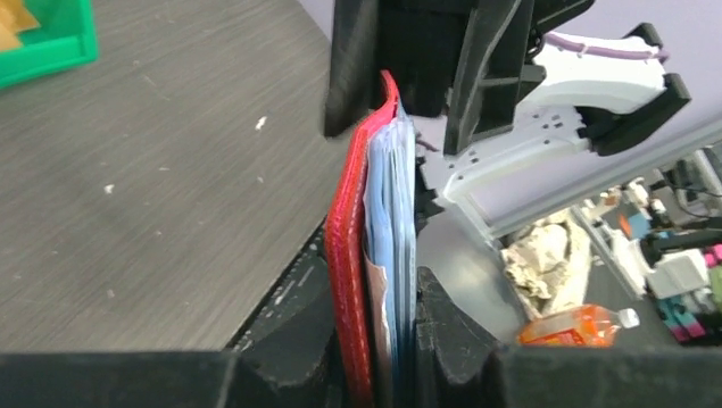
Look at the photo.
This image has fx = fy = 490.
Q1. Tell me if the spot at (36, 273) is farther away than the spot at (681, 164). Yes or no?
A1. no

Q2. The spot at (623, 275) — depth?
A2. 144.8 centimetres

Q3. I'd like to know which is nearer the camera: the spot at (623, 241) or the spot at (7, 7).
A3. the spot at (7, 7)

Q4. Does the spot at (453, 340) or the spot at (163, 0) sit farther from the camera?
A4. the spot at (163, 0)

